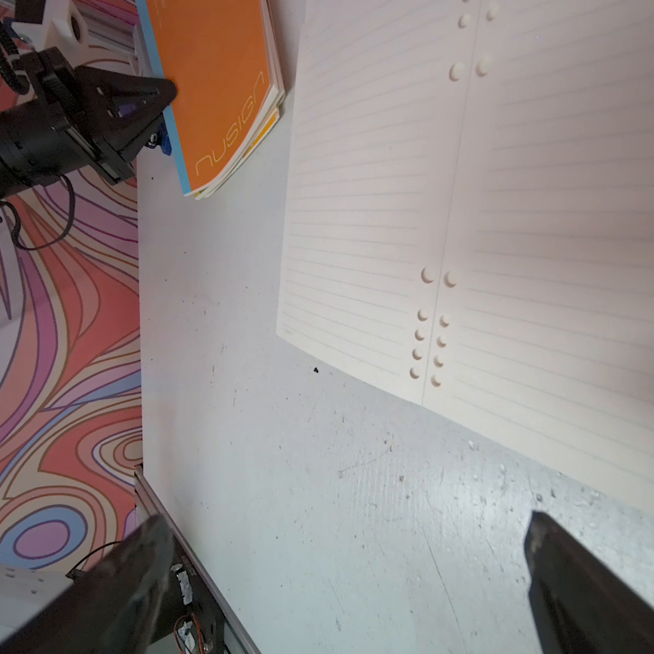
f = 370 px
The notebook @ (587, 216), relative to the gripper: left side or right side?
Right.
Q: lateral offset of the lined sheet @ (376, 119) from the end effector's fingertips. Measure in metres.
0.012 m right.
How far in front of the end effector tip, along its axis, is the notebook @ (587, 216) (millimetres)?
Approximately 77 mm.
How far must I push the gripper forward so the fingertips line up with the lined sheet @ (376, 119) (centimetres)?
Approximately 17.8 cm.
